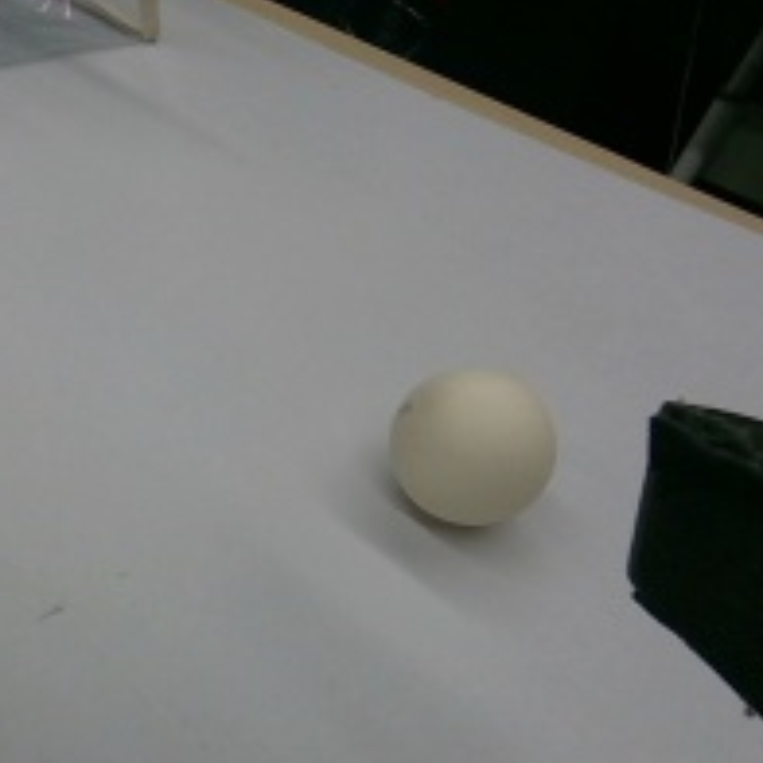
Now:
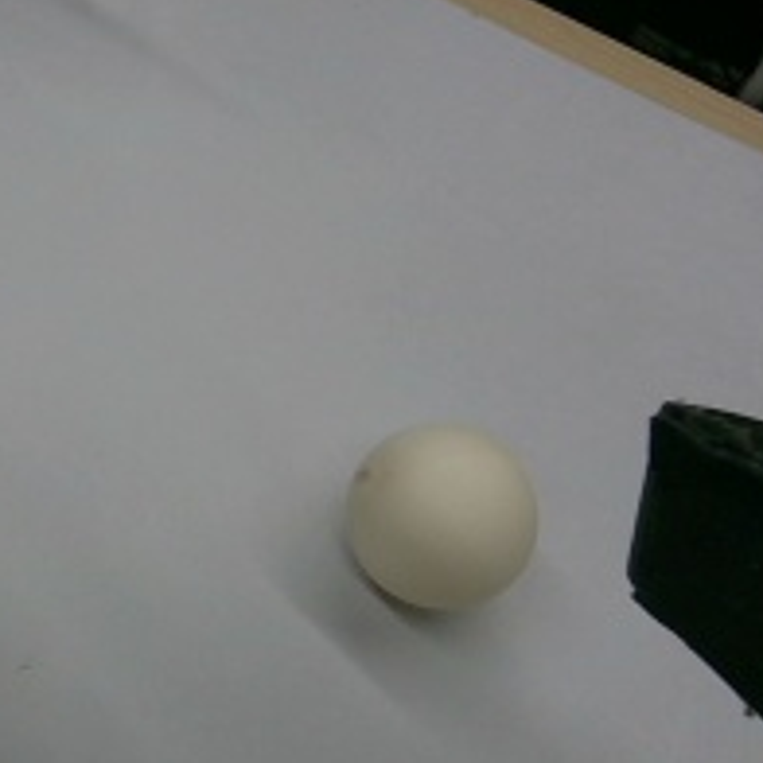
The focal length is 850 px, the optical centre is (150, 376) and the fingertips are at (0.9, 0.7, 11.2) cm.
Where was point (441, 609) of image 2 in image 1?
[477, 525]
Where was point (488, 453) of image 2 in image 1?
[513, 386]
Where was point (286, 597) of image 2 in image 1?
[337, 520]
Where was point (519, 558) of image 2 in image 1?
[544, 470]
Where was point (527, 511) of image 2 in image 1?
[547, 433]
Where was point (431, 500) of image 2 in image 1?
[469, 419]
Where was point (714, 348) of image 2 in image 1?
[670, 342]
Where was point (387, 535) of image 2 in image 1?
[430, 452]
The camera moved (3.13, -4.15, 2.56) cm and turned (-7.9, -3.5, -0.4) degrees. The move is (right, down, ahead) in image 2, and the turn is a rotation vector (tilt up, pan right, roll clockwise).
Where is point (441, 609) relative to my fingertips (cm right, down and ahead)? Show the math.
Match in image 1: (477, 525)
Lens distortion: small
Without the rotation = (477, 525) rotated by (7.9, 3.5, 0.4) degrees = (532, 411)
Disparity in y = 411 - 609 = -198 px
Pixels from centre = 411 - 376 = 35 px
Depth = (focal length · move down - pixels from centre · move ahead) / disparity = (850 · (-4.15) - 35 · 2.56) / (-198) = (-3527.5 - 89.6) / (-198) = -3617.1 / (-198) = 18.3 cm
Right of the camera = (x - centre x) · depth / focal length = (441 - 150) · 18.3 / 850 = 6.3 cm
Down from the camera = (y - centre y) · depth / focal length = (609 - 376) · 18.3 / 850 = 5.0 cm
From the fingertips = (right, down, depth) - fingertips = (6.3, 5.0, 18.3) - (0.9, 0.7, 11.2) = (5.4, 4.3, 7.1) cm
Between the fingers? no
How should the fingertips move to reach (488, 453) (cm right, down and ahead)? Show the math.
Match in image 1: (513, 386)
Lens distortion: small
Without the rotation = (513, 386) rotated by (7.9, 3.5, 0.4) degrees = (580, 270)
Disparity in y = 270 - 453 = -183 px
Pixels from centre = 270 - 376 = -106 px
Depth = (focal length · move down - pixels from centre · move ahead) / disparity = (850 · (-4.15) - (-106) · 2.56) / (-183) = (-3527.5 - (-271.36)) / (-183) = -3256.14 / (-183) = 17.8 cm
Right of the camera = (x - centre x) · depth / focal length = (488 - 150) · 17.8 / 850 = 7.1 cm
Down from the camera = (y - centre y) · depth / focal length = (453 - 376) · 17.8 / 850 = 1.6 cm
From the fingertips = (right, down, depth) - fingertips = (7.1, 1.6, 17.8) - (0.9, 0.7, 11.2) = (6.2, 0.9, 6.6) cm
Between the fingers? no
